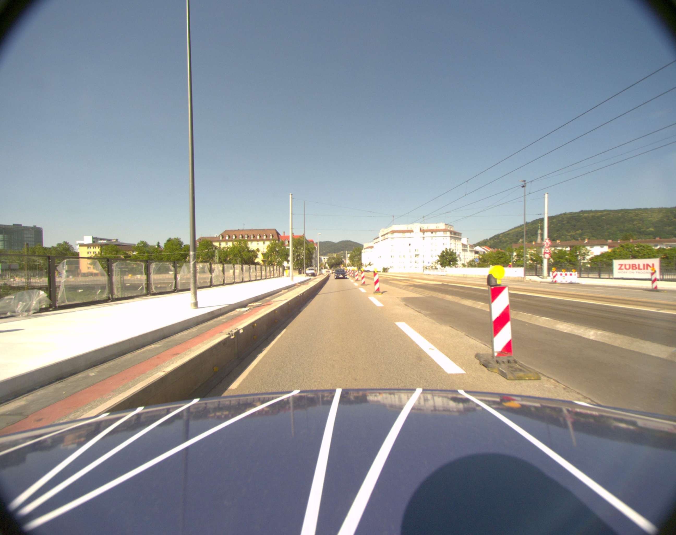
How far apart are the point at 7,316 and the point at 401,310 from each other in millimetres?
12131

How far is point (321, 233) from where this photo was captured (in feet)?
232

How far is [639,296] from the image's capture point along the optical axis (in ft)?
40.3

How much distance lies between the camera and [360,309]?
933 cm

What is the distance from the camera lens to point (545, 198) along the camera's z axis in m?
26.5

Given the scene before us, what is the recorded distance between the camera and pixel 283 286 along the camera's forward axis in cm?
2060

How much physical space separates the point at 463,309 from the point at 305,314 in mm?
5806

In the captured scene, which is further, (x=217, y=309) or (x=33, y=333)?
(x=217, y=309)

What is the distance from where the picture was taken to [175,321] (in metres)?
7.14

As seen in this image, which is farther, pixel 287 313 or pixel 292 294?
pixel 292 294

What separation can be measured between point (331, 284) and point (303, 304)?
12803 millimetres

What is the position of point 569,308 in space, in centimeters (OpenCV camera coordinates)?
(744, 124, 765)

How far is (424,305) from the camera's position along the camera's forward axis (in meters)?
9.77

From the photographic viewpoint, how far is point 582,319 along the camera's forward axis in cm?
626

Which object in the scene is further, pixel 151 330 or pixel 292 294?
pixel 292 294

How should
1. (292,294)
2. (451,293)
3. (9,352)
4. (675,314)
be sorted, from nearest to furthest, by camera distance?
1. (9,352)
2. (675,314)
3. (451,293)
4. (292,294)

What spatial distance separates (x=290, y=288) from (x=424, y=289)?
11350 mm

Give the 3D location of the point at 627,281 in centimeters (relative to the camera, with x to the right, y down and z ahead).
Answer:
(2642, 105, 2180)

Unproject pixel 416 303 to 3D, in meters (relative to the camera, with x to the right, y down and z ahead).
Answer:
(3.35, 1.44, 10.36)

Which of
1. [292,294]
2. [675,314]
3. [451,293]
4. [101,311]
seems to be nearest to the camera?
[675,314]

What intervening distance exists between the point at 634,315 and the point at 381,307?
722 centimetres

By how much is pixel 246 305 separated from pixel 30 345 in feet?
21.8

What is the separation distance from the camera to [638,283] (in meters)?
20.2
